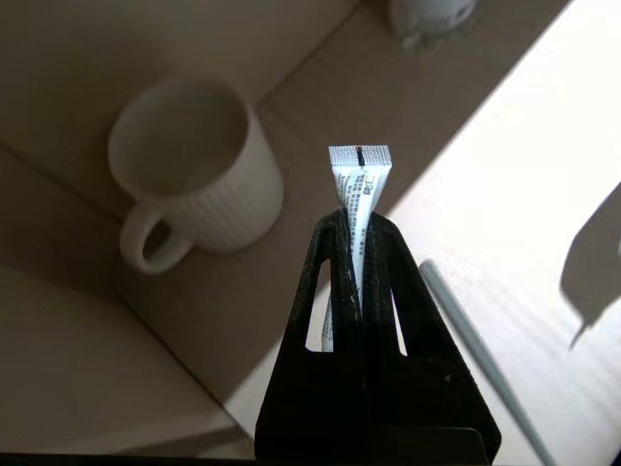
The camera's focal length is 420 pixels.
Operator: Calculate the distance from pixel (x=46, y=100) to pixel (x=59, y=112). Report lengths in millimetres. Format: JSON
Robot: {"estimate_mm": 10}
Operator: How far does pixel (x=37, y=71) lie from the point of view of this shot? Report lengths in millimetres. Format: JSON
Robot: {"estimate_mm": 220}
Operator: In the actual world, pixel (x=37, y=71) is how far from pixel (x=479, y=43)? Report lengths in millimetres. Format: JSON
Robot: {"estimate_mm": 309}
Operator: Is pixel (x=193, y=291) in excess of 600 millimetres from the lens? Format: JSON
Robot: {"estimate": false}
